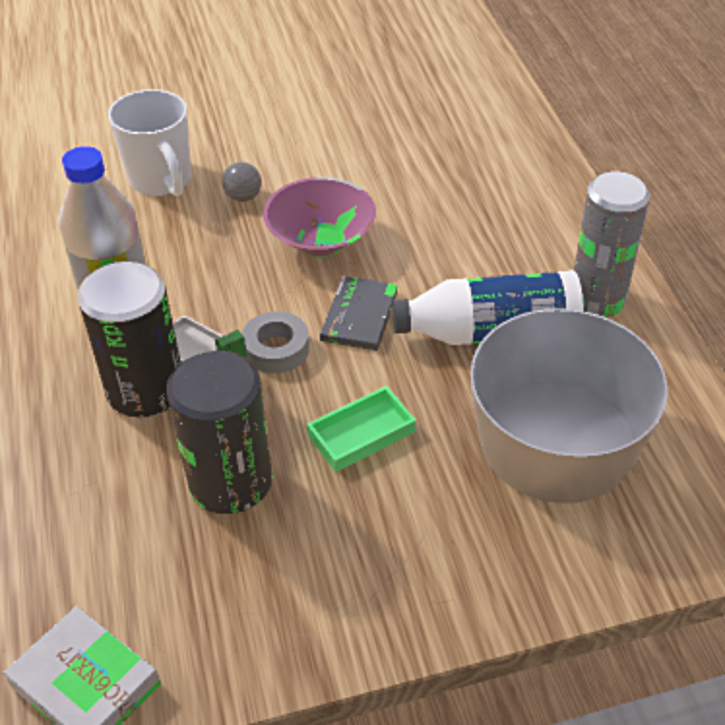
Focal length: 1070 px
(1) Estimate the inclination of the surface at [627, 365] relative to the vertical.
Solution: 9 deg
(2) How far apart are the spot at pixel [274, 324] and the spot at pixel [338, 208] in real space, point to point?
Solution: 16.7 cm
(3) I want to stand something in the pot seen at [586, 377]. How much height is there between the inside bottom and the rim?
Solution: 7.5 cm
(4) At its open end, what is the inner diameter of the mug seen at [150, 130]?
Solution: 7.1 cm
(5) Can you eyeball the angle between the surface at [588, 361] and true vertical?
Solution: 11 deg
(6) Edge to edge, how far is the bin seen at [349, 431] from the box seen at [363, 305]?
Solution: 5.5 cm
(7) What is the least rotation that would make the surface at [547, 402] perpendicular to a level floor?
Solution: 90 deg
